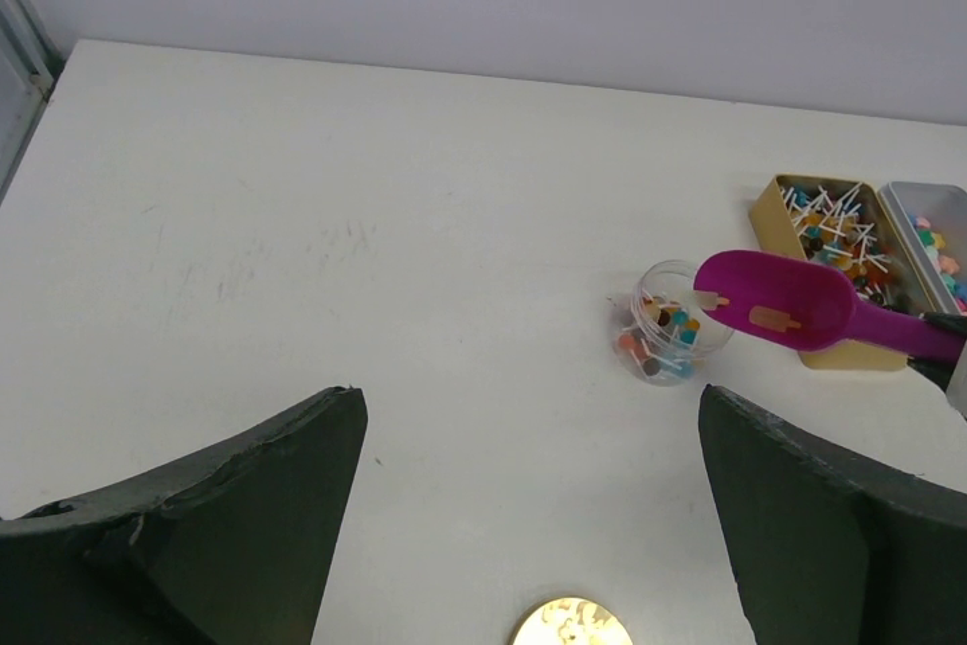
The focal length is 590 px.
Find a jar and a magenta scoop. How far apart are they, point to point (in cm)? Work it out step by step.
Jar: at (670, 362), depth ≈ 45.7 cm
Magenta scoop: at (780, 298), depth ≈ 40.2 cm
Difference across the image ≈ 7.9 cm
Depth difference = 45.7 - 40.2 = 5.5 cm
Straight-line distance = sqrt(difference across the image^2 + depth difference^2) = sqrt(7.9^2 + 5.5^2) = 9.6 cm
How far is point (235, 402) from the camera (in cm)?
40.6
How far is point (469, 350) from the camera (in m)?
0.461
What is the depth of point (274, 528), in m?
0.100
